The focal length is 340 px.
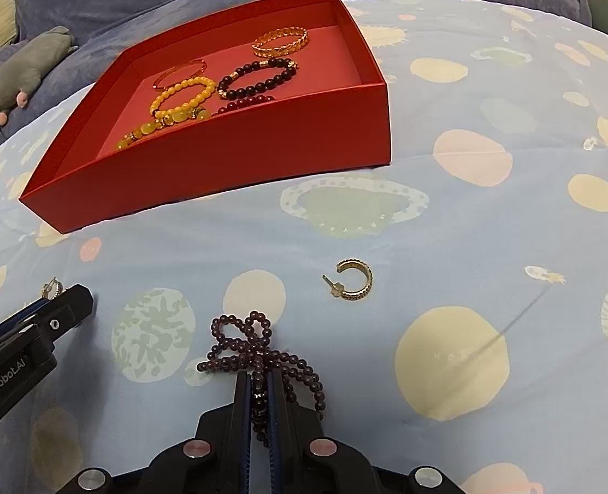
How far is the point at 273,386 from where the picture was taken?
0.10m

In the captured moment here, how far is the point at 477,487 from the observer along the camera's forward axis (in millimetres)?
86

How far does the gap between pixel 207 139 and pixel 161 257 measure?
0.226ft

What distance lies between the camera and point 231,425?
78 mm

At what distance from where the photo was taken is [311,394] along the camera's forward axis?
0.12 metres

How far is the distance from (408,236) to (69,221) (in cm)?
22.1

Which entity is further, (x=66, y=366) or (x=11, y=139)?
(x=11, y=139)

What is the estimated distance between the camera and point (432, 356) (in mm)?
118

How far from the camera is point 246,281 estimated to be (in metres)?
0.15

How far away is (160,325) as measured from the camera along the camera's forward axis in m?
0.15

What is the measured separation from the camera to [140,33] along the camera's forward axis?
0.75 m

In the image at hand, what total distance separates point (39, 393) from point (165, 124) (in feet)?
0.73

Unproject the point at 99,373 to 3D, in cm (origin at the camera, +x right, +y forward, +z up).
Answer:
(-10.5, 14.2, -6.3)

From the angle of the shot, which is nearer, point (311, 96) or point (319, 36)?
point (311, 96)

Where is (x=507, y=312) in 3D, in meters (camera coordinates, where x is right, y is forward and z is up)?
(0.085, 0.121, -0.023)

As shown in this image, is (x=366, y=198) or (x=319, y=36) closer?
(x=366, y=198)

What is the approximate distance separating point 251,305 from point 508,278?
4.56 inches
